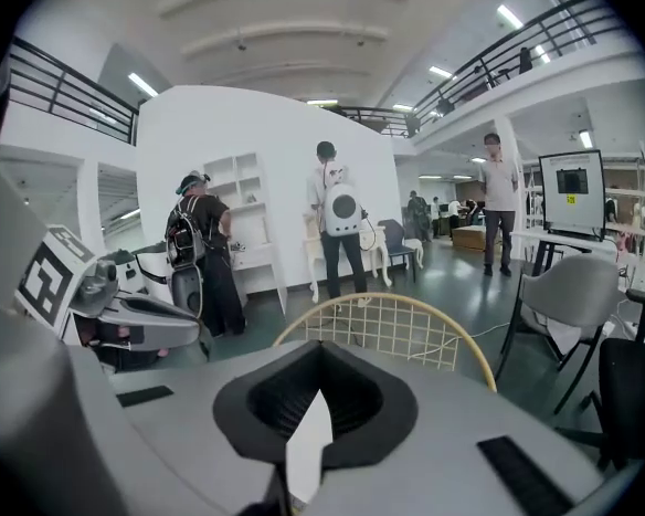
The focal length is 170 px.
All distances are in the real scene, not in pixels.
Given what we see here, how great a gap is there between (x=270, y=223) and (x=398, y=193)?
71.10 inches

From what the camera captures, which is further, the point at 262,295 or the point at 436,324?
the point at 262,295

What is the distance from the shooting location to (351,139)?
1.967 metres

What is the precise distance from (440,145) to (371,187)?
2383mm

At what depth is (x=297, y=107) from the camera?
1774 mm

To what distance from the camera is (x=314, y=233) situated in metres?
1.991

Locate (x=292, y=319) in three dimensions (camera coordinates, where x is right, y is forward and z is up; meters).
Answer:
(-0.306, 1.603, -0.623)

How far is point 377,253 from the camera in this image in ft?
7.490

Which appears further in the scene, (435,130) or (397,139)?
(397,139)

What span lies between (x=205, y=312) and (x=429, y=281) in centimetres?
246.3

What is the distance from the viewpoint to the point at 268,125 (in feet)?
5.801

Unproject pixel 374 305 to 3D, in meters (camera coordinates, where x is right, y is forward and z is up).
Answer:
(0.535, 1.622, -0.482)

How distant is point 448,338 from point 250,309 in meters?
2.043

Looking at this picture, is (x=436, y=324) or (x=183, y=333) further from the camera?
(x=436, y=324)

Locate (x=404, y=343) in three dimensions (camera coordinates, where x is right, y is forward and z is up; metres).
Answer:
(0.600, 1.064, -0.616)

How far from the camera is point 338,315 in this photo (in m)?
1.566

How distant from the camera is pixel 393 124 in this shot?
3.362 m

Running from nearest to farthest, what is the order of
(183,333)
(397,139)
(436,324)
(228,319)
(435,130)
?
1. (183,333)
2. (436,324)
3. (228,319)
4. (435,130)
5. (397,139)

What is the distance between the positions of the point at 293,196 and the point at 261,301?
143.9 cm

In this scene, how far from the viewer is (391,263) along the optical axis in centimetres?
194.5

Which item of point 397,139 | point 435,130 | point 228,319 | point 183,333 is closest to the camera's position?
point 183,333

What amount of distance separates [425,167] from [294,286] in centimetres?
518.5

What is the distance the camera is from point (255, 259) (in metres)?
1.597
